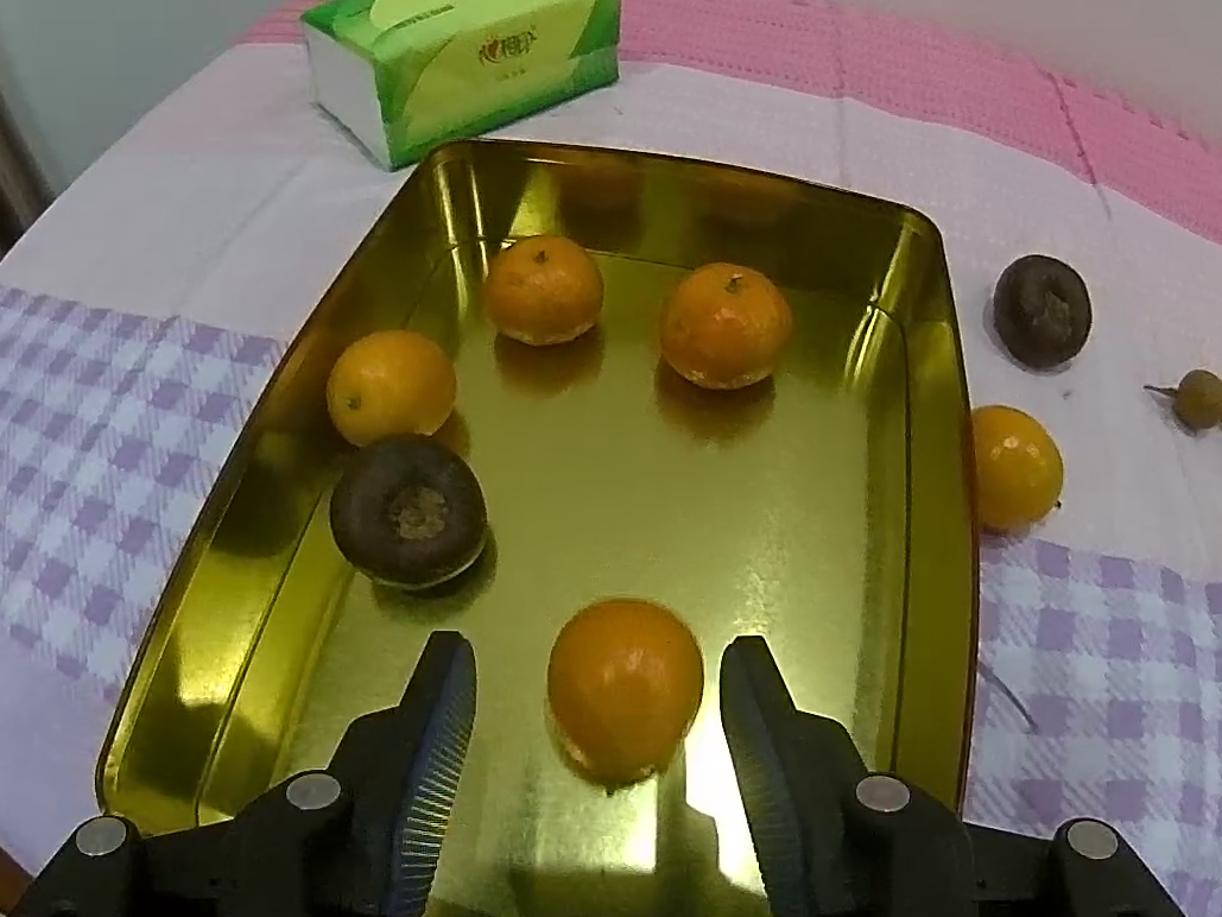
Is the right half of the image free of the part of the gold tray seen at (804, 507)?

No

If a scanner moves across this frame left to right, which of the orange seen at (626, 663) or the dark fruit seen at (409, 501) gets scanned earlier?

The dark fruit

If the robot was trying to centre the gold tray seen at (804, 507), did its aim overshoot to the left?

Yes

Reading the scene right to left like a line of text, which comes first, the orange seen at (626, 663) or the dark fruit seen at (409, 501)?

The orange

